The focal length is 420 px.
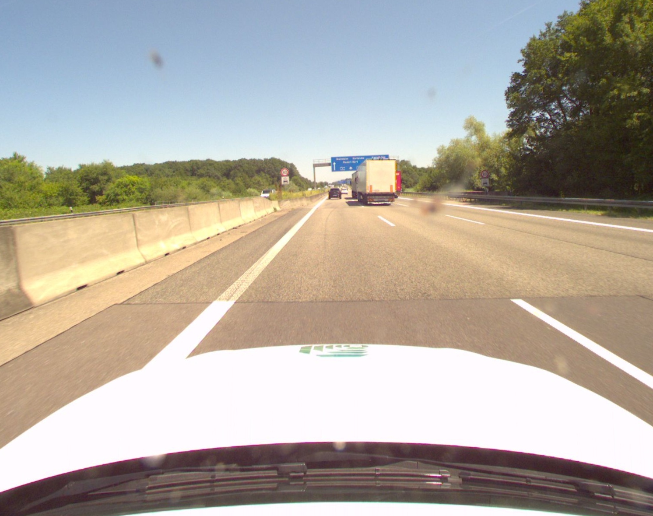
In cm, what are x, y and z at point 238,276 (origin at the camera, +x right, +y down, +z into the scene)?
(-156, 30, 772)

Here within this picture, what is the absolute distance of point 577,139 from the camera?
1083 inches

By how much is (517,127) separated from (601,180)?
10888 millimetres

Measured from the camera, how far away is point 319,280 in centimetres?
734

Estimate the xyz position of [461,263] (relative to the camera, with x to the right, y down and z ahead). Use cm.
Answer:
(275, 7, 877)

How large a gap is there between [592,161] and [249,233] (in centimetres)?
2396

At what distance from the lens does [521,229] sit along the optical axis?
14.8m

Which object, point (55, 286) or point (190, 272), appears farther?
point (190, 272)

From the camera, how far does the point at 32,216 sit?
34.9 metres

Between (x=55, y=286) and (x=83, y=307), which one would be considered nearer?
(x=83, y=307)

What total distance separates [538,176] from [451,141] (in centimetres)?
3069

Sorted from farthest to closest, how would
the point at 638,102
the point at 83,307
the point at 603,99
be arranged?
the point at 603,99
the point at 638,102
the point at 83,307

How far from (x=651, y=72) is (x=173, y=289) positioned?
101 ft

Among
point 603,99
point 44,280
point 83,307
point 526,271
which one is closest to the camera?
point 83,307

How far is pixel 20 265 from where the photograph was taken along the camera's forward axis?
6.11 meters

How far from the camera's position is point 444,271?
25.4 feet

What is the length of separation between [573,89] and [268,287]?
91.1 feet

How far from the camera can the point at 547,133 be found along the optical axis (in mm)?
35879

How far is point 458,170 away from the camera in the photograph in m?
60.7

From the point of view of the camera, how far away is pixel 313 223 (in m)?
19.2

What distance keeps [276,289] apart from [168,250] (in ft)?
17.3

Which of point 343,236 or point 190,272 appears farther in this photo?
point 343,236

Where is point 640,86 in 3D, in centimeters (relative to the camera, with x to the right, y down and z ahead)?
(1668, -892, 2123)
